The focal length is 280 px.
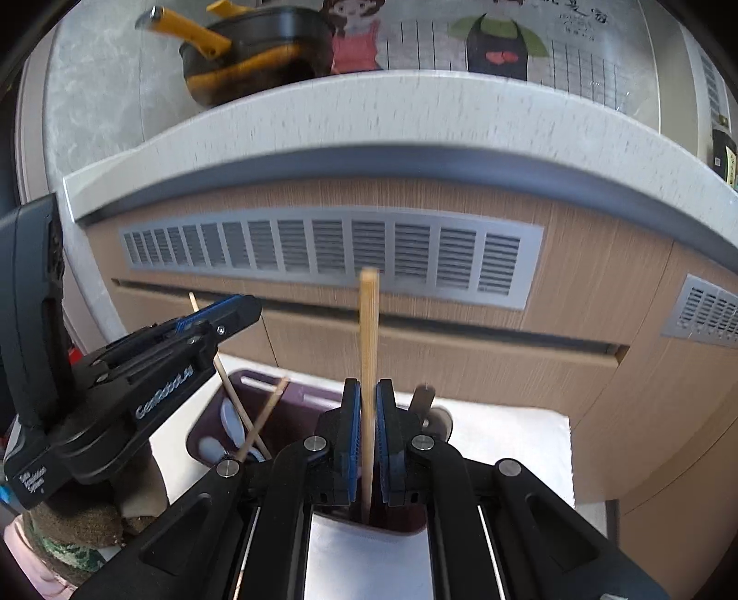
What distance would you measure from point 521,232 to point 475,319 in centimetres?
9.4

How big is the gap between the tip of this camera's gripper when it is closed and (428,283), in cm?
14.4

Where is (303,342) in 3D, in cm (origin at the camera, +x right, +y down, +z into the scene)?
(-7.8, 3.5, 34.1)

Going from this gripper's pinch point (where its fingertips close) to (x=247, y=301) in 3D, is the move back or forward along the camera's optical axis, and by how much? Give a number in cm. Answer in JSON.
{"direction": "forward", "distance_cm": 3.6}

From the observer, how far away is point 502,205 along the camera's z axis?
0.190 metres

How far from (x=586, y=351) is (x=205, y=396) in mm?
484

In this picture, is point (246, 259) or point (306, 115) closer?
point (306, 115)

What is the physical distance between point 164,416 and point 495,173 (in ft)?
0.791

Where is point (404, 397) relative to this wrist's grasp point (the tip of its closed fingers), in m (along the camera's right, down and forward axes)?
(0.044, 0.066, 0.206)

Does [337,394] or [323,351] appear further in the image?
[323,351]

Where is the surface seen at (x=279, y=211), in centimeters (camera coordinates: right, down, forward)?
(-8.2, -9.6, 24.5)

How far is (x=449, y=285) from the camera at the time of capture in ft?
0.794

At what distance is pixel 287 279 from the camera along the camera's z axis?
28.9 cm

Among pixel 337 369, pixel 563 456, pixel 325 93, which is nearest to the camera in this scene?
pixel 325 93

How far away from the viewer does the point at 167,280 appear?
355 millimetres

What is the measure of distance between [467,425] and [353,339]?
0.162m

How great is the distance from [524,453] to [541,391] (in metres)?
0.077

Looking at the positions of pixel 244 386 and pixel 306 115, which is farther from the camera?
pixel 244 386

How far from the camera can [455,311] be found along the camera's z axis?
0.839 feet

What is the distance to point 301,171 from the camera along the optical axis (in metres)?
0.218

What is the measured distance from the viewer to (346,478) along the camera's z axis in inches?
2.67

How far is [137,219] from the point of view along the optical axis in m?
0.303

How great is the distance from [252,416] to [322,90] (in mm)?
267

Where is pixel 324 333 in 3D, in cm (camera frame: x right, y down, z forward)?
(-4.9, 2.2, 32.2)

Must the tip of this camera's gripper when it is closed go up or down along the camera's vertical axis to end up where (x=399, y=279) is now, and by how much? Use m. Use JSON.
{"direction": "up", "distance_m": 0.067}

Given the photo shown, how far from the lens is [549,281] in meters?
0.210

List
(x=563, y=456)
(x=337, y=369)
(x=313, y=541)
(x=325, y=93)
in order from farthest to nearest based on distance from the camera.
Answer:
(x=337, y=369), (x=563, y=456), (x=313, y=541), (x=325, y=93)
